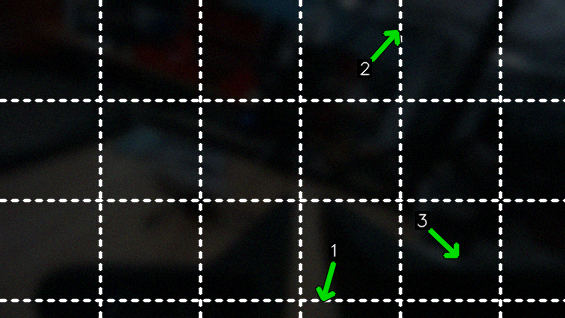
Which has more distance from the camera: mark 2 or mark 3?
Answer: mark 2
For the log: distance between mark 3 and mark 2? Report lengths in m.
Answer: 5.230
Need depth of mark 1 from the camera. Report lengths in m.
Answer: 0.372
